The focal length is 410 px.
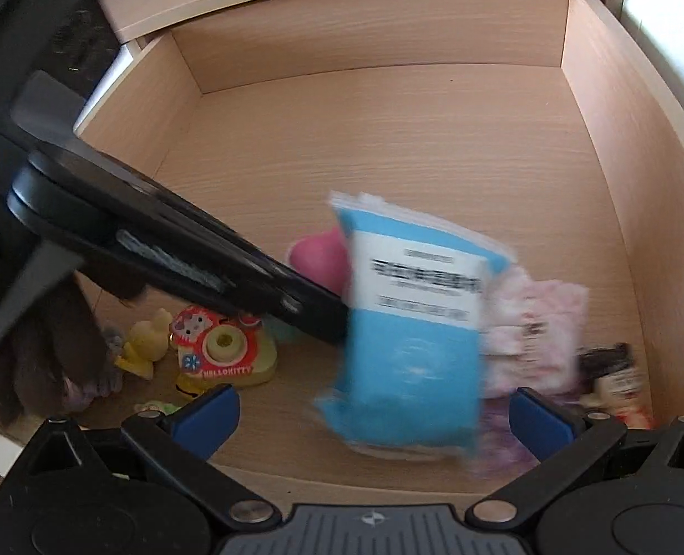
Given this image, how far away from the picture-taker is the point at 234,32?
0.28 m

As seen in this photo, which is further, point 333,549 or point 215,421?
point 215,421

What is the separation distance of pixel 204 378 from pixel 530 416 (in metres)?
0.14

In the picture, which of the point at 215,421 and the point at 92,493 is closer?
the point at 92,493

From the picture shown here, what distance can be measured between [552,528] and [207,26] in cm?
36.5

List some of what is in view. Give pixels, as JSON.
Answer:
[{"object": "small figurine", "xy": [618, 379]}, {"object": "dark fuzzy glove", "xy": [34, 362]}, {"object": "packet", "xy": [410, 328]}, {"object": "yellow duck", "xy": [146, 342]}, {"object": "pink toy", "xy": [319, 256]}, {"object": "pink patterned pouch", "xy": [533, 339]}]

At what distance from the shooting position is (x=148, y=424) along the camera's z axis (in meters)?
0.08

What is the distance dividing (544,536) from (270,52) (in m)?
0.35

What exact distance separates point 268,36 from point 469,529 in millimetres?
340

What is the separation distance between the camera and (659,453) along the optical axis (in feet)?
0.19

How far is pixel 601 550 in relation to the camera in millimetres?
39

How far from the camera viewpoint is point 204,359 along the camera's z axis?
185mm

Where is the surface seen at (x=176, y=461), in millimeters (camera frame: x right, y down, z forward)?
(-31, 34, 67)

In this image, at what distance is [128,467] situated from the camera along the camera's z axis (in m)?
0.07

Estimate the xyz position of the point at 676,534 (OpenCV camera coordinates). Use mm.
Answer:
(49, 38, 36)

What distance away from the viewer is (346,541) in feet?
0.16

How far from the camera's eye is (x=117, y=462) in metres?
0.07
